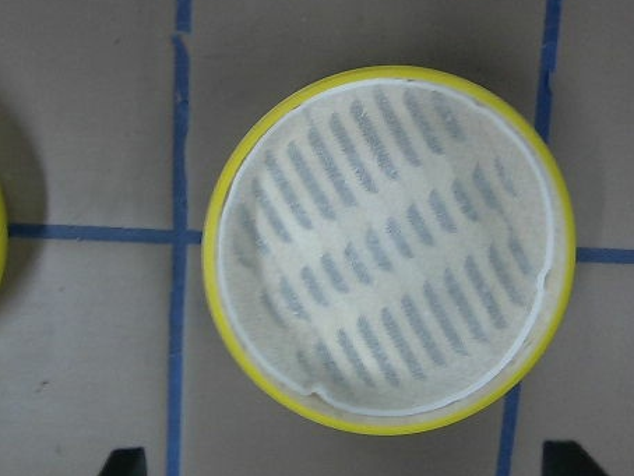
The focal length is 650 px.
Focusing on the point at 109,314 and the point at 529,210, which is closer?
the point at 529,210

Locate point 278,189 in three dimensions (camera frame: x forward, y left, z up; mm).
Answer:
(414, 25, 31)

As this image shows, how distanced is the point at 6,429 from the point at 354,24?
375 millimetres

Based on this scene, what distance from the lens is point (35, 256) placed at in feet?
1.45

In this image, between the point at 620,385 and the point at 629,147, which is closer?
the point at 629,147

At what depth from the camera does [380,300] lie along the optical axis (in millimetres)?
428

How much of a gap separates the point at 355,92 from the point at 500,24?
10.8 centimetres

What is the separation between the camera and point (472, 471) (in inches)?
18.70

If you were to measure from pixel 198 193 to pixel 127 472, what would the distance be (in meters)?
0.32

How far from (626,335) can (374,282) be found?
0.600 ft

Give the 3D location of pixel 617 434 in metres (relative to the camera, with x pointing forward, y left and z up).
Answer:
(0.471, -0.213, -0.140)

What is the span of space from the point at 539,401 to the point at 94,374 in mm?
316

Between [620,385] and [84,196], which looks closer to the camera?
[84,196]

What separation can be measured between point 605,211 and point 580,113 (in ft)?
0.22

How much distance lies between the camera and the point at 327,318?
430 mm

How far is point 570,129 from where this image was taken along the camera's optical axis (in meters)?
0.43

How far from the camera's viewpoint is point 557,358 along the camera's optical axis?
0.46 m

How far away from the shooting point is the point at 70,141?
1.409ft

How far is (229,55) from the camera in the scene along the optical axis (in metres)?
0.42

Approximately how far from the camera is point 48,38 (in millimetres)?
418

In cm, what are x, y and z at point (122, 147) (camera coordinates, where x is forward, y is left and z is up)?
(43.1, 13.1, 6.1)
